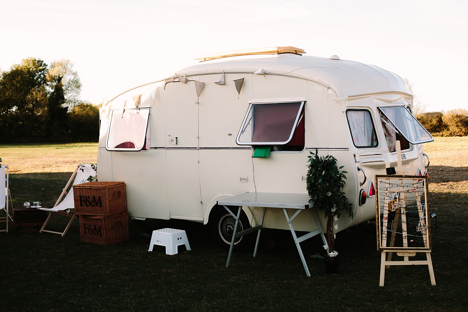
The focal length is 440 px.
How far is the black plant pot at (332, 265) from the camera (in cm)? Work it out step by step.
Opposite edges: (330, 257), (330, 273)
Physical size ≈ 19.0 cm
Apparent size = 273 − 257 = 16 px
Depth = focal length × physical size / apparent size = 440 × 19.0 / 16 = 522.5 cm
